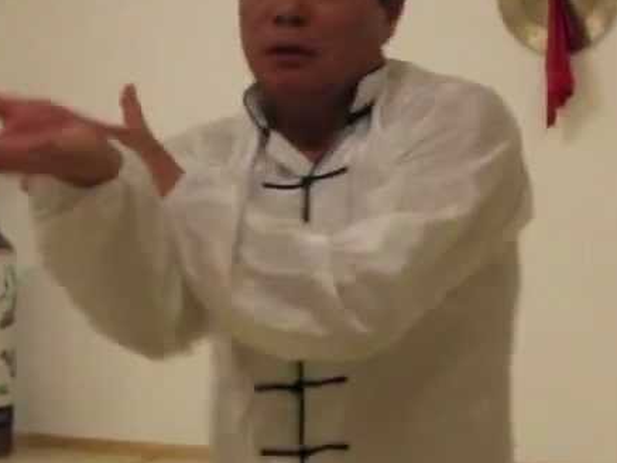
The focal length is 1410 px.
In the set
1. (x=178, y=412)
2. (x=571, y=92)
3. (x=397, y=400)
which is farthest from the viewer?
(x=178, y=412)

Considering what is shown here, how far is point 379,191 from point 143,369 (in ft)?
15.4

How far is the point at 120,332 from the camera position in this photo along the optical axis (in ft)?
4.72

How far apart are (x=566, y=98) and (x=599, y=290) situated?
0.69m

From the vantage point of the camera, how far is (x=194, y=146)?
166 centimetres

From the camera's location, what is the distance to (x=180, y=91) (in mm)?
5865

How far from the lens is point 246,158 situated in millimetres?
1603

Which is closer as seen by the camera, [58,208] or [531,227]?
[58,208]

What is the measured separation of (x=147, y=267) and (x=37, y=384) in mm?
5151

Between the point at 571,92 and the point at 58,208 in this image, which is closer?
the point at 58,208

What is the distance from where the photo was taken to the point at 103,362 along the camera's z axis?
6156 mm

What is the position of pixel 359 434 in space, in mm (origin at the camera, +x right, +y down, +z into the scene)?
(56, 221, 1529)

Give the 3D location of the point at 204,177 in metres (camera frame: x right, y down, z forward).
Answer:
(-0.10, -0.05, 1.41)

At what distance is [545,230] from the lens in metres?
5.06

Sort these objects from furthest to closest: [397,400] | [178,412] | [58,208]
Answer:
[178,412], [397,400], [58,208]

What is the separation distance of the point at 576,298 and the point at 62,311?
94.3 inches

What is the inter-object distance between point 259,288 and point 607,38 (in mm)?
3845

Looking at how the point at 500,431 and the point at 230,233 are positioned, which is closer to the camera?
the point at 230,233

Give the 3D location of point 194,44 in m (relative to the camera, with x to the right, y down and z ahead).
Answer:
(-0.46, -0.76, 5.83)

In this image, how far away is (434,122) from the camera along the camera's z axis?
147 cm

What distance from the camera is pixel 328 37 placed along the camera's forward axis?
1522mm

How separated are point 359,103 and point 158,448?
458 cm

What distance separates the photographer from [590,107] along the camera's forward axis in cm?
496
